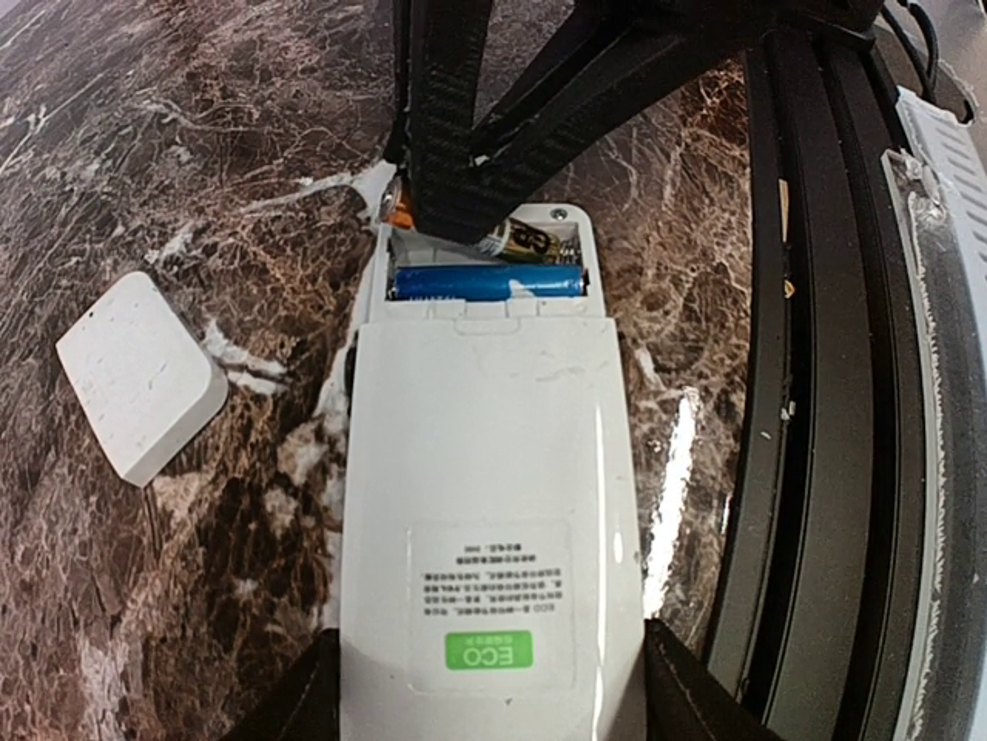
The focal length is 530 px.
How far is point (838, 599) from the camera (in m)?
0.095
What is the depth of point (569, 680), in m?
0.079
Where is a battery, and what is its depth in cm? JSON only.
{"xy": [437, 281], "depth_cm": 11.6}
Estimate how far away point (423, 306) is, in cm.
11.3
